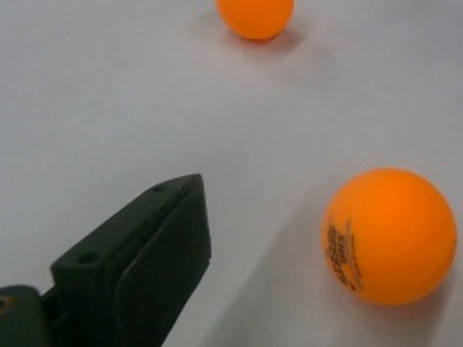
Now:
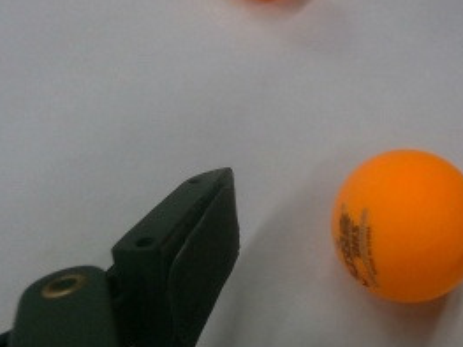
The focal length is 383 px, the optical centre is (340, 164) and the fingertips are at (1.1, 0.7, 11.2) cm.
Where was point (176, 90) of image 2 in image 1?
[179, 126]
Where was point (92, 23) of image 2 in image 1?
[102, 69]
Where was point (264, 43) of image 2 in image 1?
[259, 81]
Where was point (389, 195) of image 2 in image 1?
[369, 206]
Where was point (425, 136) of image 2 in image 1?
[406, 159]
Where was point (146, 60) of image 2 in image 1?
[151, 100]
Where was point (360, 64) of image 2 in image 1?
[346, 97]
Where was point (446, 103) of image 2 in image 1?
[425, 128]
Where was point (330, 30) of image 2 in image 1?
[318, 69]
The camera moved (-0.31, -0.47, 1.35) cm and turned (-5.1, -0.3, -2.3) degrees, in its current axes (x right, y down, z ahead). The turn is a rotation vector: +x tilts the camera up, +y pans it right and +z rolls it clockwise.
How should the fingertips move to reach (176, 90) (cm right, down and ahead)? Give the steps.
In image 1: (179, 126)
Lens distortion: small
With the camera's turn undone = (179, 126) rotated by (5.1, 0.3, 2.3) degrees = (182, 85)
Shift in x = 182 - 176 = 6 px, too small to triangulate
Depth by eye ~ 14.7 cm
Right of the camera = (x - centre x) * depth / focal length = (176 - 340) * 14.7 / 383 = -6.3 cm
Down from the camera = (y - centre y) * depth / focal length = (90 - 164) * 14.7 / 383 = -2.8 cm
Offset = (right, down, depth) - fingertips = (-6.3, -2.8, 14.7) - (1.1, 0.7, 11.2) = (-7.4, -3.5, 3.5) cm
Between the fingers? no
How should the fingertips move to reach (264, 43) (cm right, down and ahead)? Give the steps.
In image 1: (259, 81)
Lens distortion: small
With the camera's turn undone = (259, 81) rotated by (5.1, 0.3, 2.3) degrees = (263, 41)
Shift in y = 41 - 43 = -2 px, too small to triangulate
Depth by eye ~ 16.9 cm
Right of the camera = (x - centre x) * depth / focal length = (264 - 340) * 16.9 / 383 = -3.4 cm
Down from the camera = (y - centre y) * depth / focal length = (43 - 164) * 16.9 / 383 = -5.3 cm
Offset = (right, down, depth) - fingertips = (-3.4, -5.3, 16.9) - (1.1, 0.7, 11.2) = (-4.5, -6.0, 5.7) cm
Between the fingers? no
